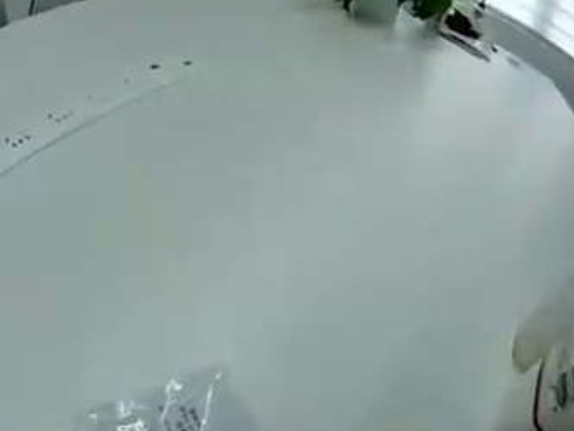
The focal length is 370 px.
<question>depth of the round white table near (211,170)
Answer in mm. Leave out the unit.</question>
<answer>224</answer>
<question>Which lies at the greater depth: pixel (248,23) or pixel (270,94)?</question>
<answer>pixel (248,23)</answer>
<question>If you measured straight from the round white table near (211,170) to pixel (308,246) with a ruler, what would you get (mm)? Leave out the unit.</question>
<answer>79</answer>
